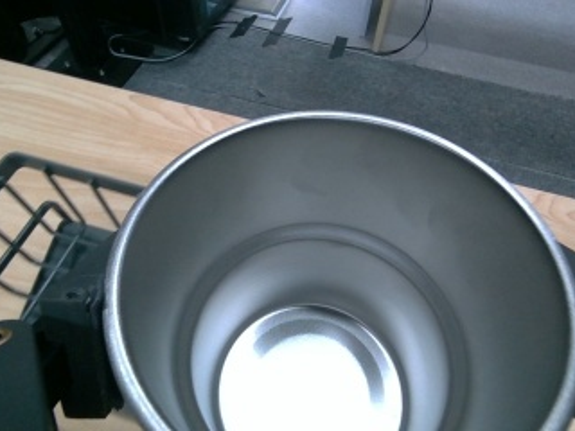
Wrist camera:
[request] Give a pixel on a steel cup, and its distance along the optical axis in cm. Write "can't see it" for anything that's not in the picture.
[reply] (340, 297), 10.1cm
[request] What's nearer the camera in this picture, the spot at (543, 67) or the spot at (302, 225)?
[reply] the spot at (302, 225)
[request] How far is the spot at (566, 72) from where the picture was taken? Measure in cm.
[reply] ~142.2cm
